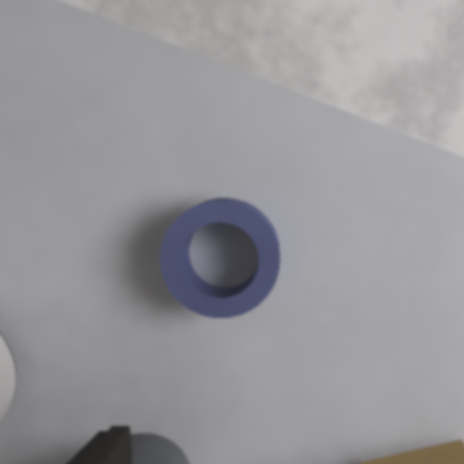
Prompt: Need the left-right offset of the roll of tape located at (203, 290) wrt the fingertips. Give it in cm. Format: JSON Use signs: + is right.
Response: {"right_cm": -4.4}

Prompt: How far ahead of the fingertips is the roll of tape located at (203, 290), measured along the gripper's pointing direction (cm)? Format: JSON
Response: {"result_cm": 8.5}

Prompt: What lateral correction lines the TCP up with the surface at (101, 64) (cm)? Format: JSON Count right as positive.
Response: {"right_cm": -8.8}

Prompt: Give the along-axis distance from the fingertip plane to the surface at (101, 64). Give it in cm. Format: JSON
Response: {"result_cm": 9.6}

